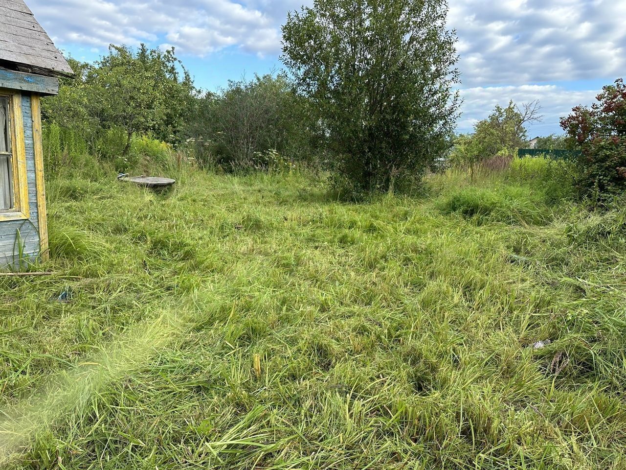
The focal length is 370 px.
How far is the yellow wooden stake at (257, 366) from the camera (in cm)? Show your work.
Endpoints: (256, 353), (258, 378)
Physical span ≈ 14.1 cm
Span in pixels = √((258 − 256)² + (378 − 353)²) = 25 px
Distance = focal length × physical span / span in pixels = 370 × 14.1 / 25 = 208.7 cm
